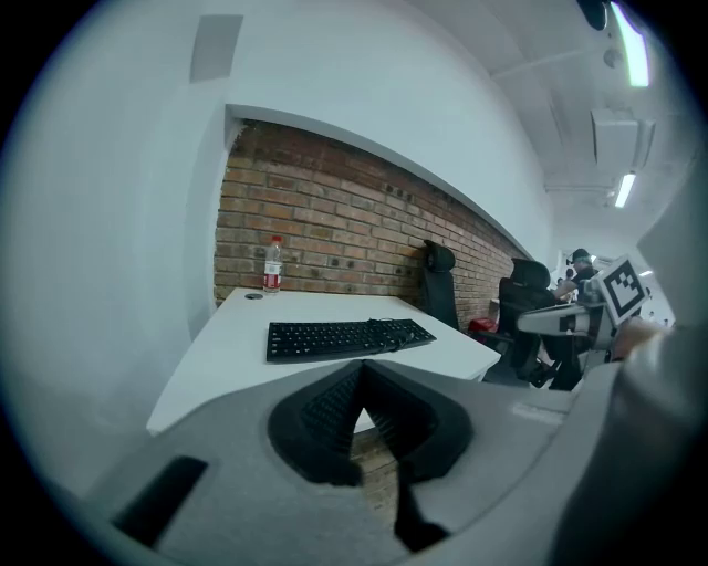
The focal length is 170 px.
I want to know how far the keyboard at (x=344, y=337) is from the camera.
Depth: 374 mm.
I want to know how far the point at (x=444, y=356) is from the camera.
Depth: 391 mm.
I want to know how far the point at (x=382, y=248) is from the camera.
Depth: 831 mm.
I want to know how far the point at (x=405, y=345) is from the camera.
Depth: 399 mm.
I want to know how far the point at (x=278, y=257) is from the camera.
Depth: 568 mm.
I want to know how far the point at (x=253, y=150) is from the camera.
Depth: 492 mm.
